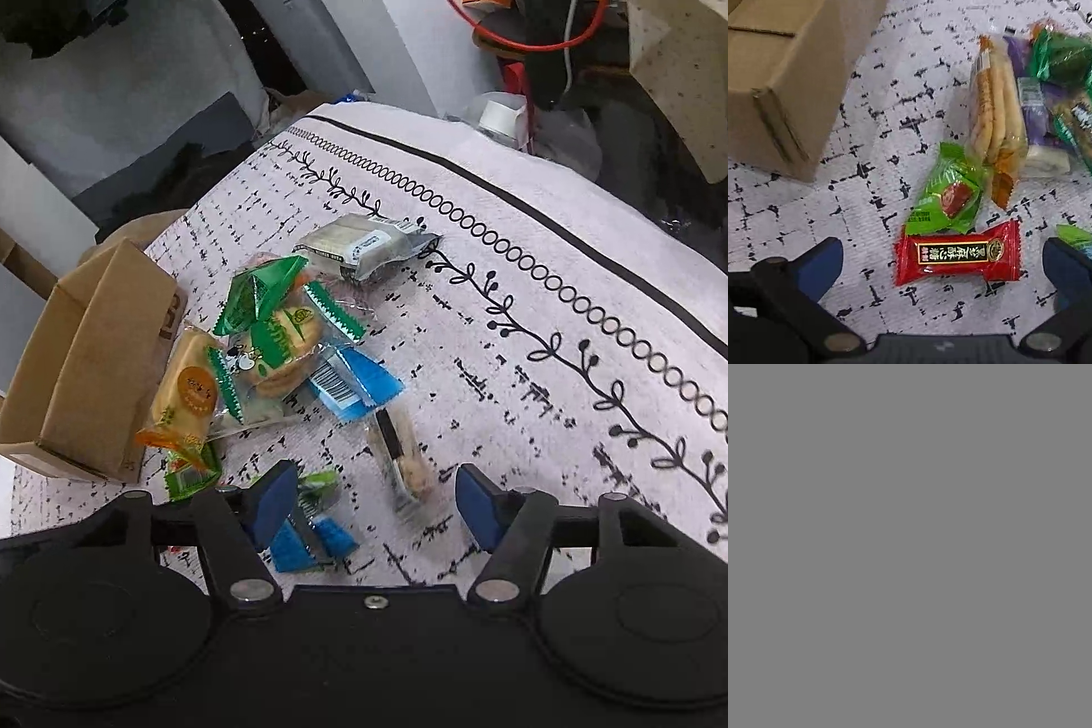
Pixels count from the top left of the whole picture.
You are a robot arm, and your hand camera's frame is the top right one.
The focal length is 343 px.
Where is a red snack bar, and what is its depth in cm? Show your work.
Location: (959, 258)
Edge pixels: (896, 256), (1020, 250)
Span in pixels = sqrt((1020 - 896)**2 + (256 - 250)**2) = 124 px
Physical span ~ 6.7 cm
Depth = focal length * physical span / span in pixels = 343 * 6.7 / 124 = 18.5 cm
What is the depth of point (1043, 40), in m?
0.212
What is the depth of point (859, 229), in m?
0.190
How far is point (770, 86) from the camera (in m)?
0.120
